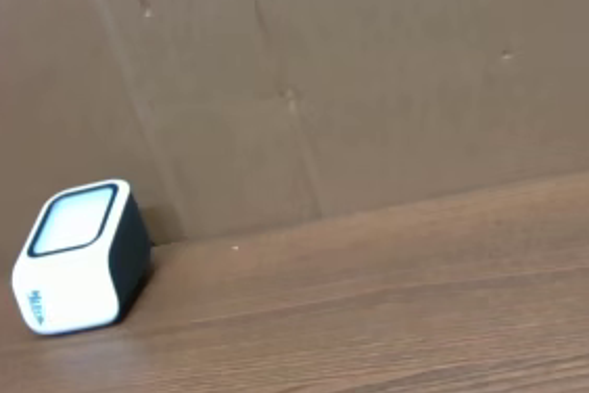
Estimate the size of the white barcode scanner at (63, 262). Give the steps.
Physical size ≈ 12.0 cm
Endpoints: (14, 275), (150, 241)
Size in pixels = sqrt((150 - 14)^2 + (275 - 241)^2) = 140 px
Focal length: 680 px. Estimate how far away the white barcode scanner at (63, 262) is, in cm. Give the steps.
Distance from the camera = focal length * physical size / size in pixels = 680 * 12.0 / 140 = 58.3 cm
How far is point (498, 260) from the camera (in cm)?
50.2
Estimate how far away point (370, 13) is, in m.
0.567
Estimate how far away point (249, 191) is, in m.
0.664
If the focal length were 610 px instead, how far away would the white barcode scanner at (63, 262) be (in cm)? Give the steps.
Distance from the camera = focal length * physical size / size in pixels = 610 * 12.0 / 140 = 52.3 cm
